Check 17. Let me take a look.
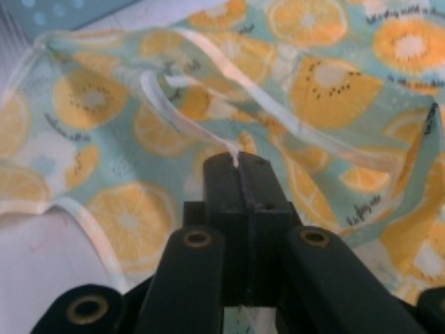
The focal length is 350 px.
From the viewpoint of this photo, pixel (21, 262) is 0.182 m away.
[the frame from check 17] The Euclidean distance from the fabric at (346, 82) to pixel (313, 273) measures 0.148 m.
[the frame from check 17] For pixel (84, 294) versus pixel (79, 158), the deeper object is pixel (79, 158).
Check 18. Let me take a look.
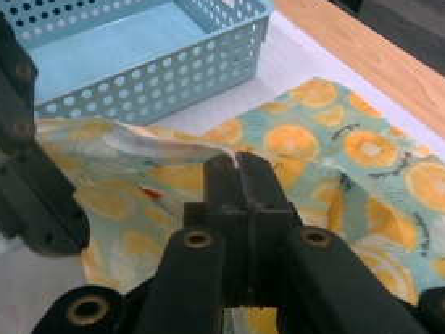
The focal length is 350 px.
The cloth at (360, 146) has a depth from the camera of 0.327 m.
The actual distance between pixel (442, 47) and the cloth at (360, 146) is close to 1.391 m.
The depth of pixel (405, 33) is 1.468 m.
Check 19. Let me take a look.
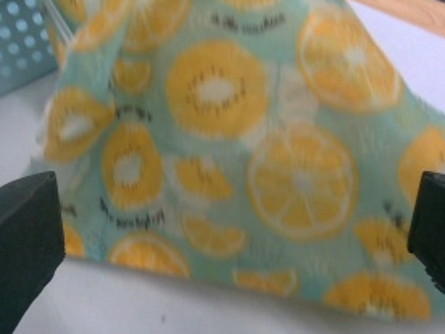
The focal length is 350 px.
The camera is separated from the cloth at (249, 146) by 0.170 m.
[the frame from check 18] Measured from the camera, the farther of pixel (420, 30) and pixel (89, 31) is pixel (420, 30).
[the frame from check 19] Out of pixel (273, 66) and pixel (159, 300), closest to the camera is pixel (273, 66).
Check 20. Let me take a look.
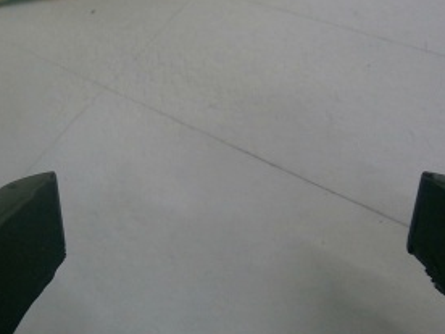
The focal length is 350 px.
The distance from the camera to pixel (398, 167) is 0.145 m.
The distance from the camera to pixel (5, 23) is 0.210 m.
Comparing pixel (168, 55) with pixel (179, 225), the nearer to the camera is pixel (179, 225).
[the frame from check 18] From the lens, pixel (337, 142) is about 0.330 m away.
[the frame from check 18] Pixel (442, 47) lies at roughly 1.416 m from the camera.
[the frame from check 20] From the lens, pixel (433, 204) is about 0.084 m away.
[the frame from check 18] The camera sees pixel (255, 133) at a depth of 0.336 m.
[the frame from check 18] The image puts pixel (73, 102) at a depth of 0.277 m.
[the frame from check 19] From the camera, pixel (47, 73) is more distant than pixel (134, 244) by 0.124 m.
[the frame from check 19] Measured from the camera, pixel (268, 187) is 0.172 m away.
